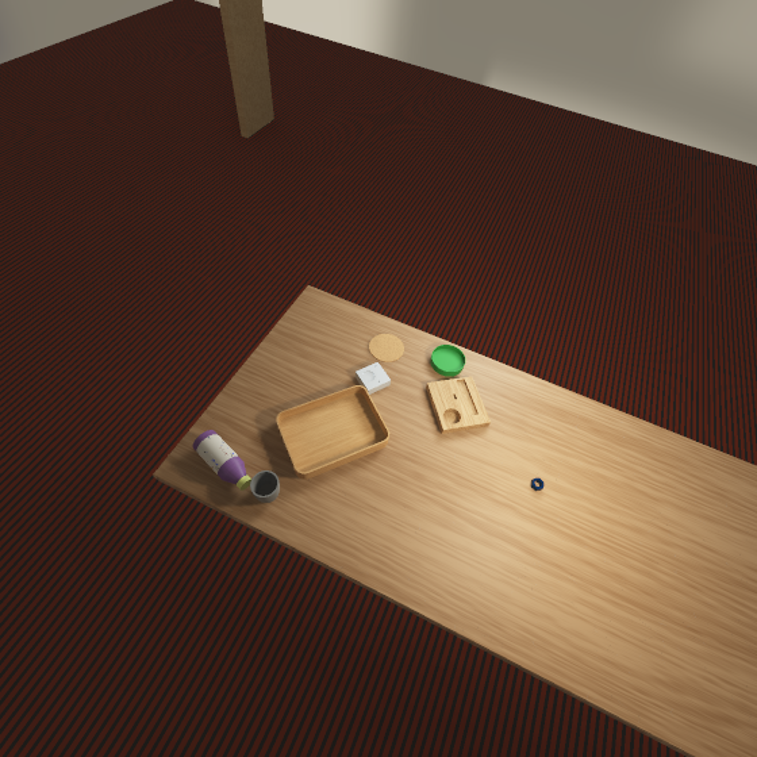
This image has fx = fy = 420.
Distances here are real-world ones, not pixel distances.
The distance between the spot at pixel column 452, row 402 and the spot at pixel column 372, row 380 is 21 centimetres.
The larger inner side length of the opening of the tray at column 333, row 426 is 22 centimetres.
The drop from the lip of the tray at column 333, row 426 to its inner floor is 3 centimetres.
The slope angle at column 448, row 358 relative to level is 0°.
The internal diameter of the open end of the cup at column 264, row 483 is 5 centimetres.
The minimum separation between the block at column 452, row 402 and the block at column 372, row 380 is 9 centimetres.
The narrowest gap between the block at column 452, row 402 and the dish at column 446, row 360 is 2 centimetres.
